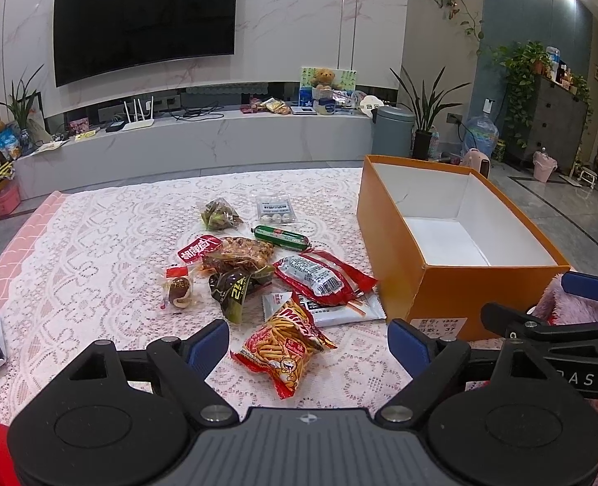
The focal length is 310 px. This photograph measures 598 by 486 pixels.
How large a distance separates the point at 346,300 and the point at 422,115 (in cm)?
202.3

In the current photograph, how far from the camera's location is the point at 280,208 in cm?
51.9

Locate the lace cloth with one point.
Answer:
(101,244)

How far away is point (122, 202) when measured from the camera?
0.57 metres

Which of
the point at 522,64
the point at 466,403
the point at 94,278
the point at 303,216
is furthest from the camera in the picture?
the point at 522,64

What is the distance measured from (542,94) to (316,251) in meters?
2.75

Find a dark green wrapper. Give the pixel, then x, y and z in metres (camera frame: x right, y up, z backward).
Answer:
[241, 291], at (-0.059, -0.049, -0.308)

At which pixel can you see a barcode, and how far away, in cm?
(323, 279), 34.8 cm

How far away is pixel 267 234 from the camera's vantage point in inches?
17.95

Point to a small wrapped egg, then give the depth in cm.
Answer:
[179,291], 33.2 cm

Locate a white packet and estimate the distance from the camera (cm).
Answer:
(344, 311), 33.7 cm

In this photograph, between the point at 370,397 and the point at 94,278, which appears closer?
the point at 370,397

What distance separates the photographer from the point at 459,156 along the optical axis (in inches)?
86.28

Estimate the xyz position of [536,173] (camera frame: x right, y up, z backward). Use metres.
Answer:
(2.081, 0.634, -2.051)

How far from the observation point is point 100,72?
1.38 m

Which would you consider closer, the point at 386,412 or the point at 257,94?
the point at 386,412

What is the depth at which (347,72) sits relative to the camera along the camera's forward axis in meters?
1.81

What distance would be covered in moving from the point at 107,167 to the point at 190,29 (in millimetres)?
961

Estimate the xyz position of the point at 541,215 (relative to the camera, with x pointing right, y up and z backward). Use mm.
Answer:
(1540, 188, -1503)

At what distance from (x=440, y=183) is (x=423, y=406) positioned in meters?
0.52

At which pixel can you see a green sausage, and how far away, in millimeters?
[281, 237], 449 millimeters

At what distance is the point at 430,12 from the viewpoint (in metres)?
1.61

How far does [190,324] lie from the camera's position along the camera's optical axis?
0.33 metres
